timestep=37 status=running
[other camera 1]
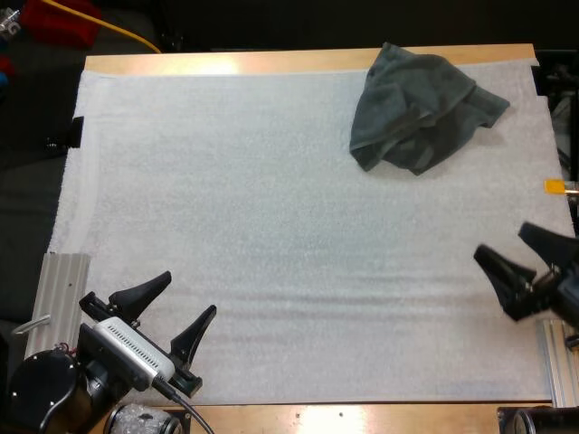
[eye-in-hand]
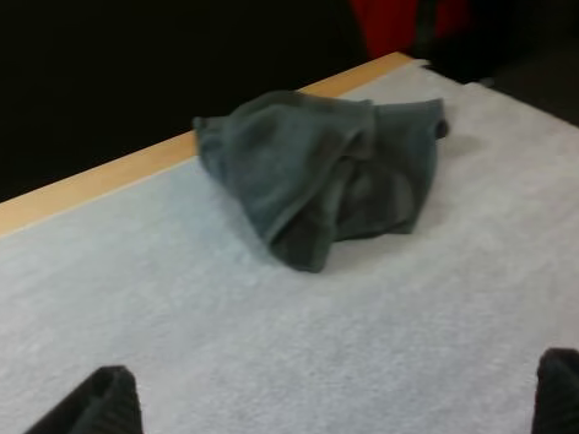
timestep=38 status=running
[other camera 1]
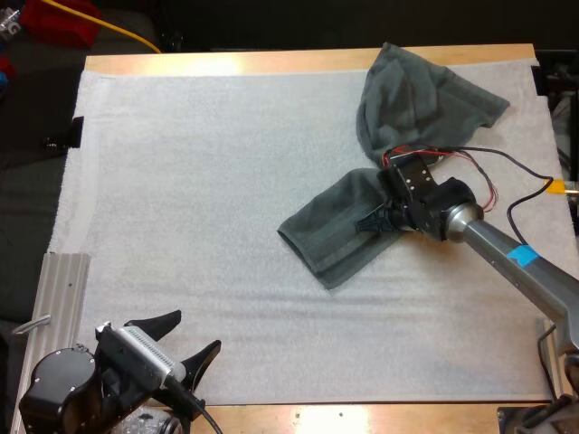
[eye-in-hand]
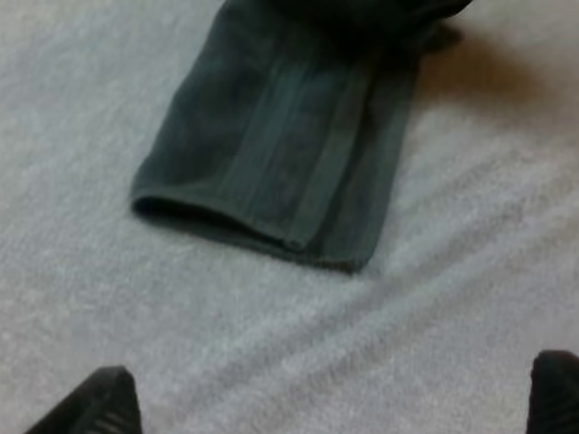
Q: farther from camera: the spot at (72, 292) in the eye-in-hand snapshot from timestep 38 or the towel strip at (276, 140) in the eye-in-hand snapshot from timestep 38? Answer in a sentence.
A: The towel strip at (276, 140) in the eye-in-hand snapshot from timestep 38 lies farther out.
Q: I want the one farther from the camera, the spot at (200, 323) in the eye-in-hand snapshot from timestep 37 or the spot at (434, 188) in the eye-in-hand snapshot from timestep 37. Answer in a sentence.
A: The spot at (434, 188) in the eye-in-hand snapshot from timestep 37 is more distant.
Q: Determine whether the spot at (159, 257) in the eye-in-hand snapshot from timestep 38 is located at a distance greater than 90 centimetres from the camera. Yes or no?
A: no
